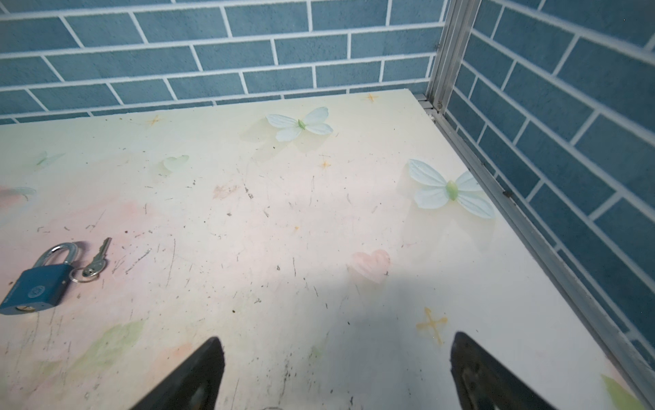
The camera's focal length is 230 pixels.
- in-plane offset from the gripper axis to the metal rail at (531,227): 255 mm right; 58 mm down
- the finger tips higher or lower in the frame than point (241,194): lower
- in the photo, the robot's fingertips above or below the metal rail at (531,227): below
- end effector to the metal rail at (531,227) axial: 191 mm
